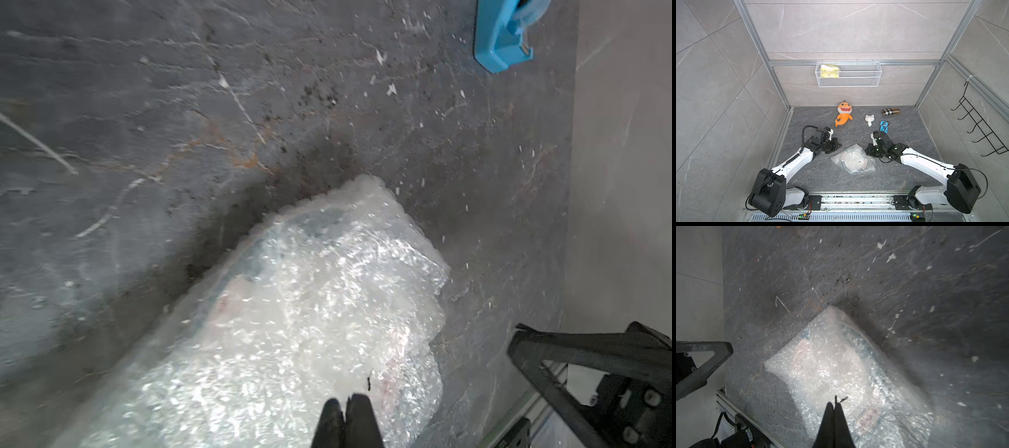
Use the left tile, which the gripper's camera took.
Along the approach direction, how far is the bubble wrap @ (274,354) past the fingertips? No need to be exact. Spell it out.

Seven centimetres

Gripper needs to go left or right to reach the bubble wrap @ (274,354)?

Left

